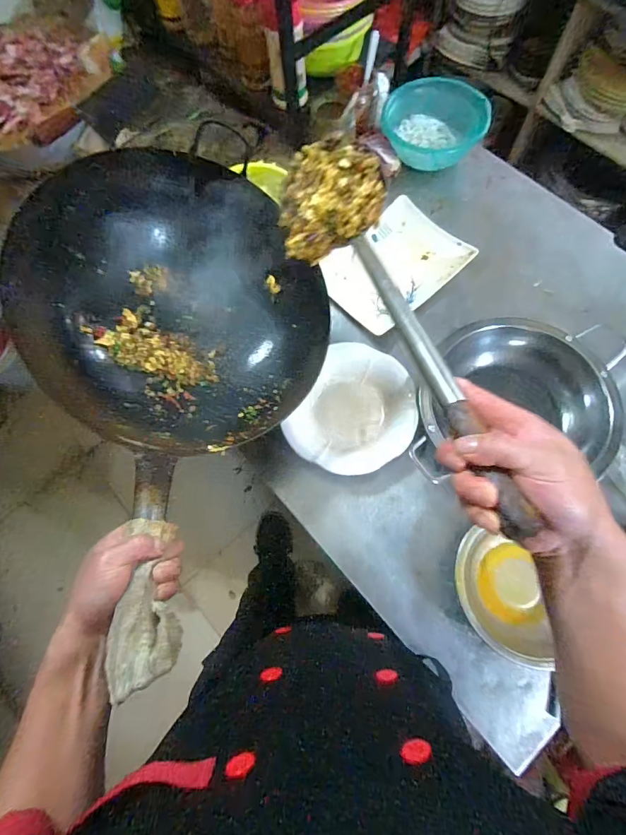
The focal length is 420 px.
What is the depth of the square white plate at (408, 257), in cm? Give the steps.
Edge pixels: (340, 309), (439, 226)
True span ≈ 23.4 cm
Apparent span = √((439 − 340)² + (309 − 226)²) = 129 px
Depth = focal length × true span ÷ apparent span = 420 × 23.4 ÷ 129 = 76.2 cm
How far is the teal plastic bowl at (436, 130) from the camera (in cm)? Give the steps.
Edge pixels: (380, 124), (490, 124)
True span ≈ 22.0 cm
Apparent span = 490 − 380 = 110 px
Depth = focal length × true span ÷ apparent span = 420 × 22.0 ÷ 110 = 84.0 cm
